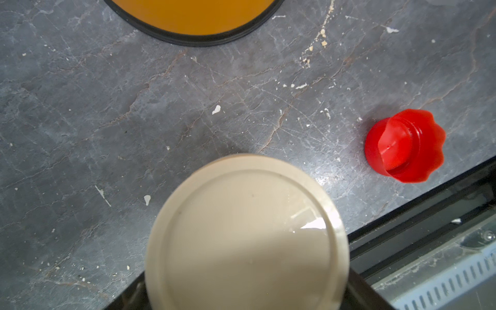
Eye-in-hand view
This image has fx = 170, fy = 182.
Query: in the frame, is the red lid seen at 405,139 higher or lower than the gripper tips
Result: higher
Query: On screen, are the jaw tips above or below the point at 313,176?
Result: below
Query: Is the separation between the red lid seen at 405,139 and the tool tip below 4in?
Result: no
